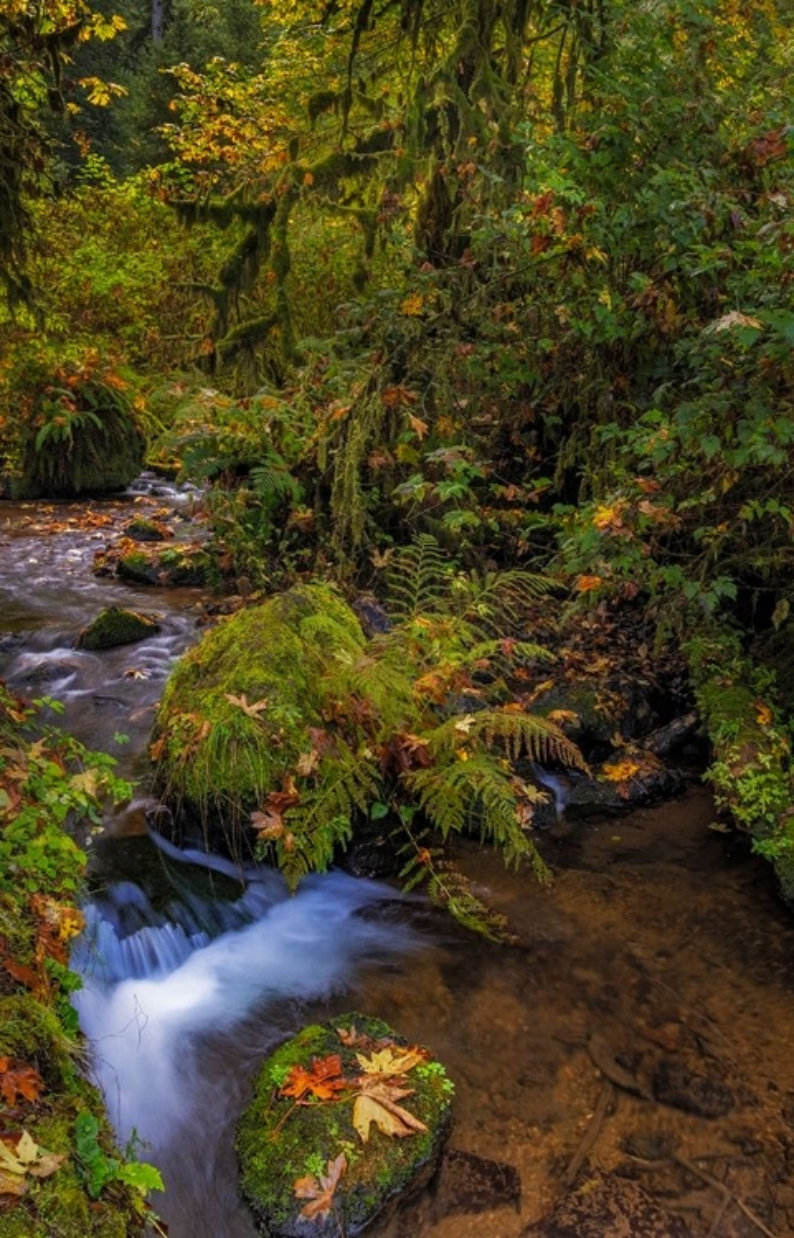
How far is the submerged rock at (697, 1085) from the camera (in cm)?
355.5
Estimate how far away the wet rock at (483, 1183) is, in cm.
311.5
